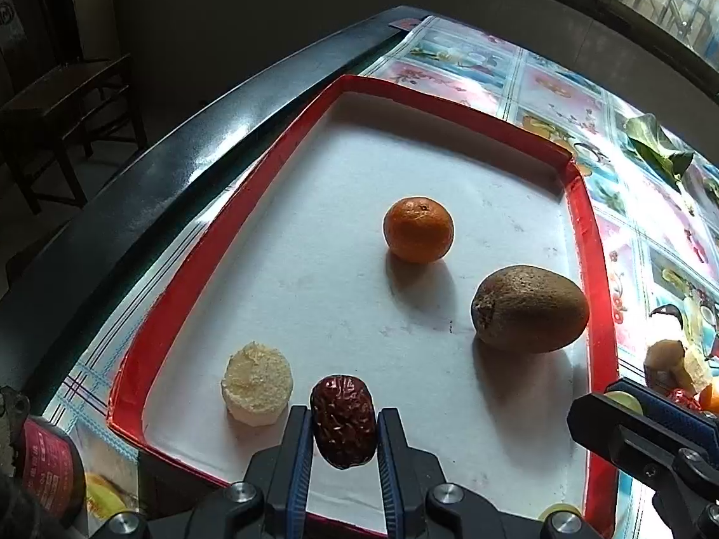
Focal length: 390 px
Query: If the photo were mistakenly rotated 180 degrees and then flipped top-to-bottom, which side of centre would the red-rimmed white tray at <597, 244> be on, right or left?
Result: left
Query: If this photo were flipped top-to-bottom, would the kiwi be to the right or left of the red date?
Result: right
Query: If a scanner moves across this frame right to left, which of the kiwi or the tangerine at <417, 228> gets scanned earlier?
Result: the kiwi
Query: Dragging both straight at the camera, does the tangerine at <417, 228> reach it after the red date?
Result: yes
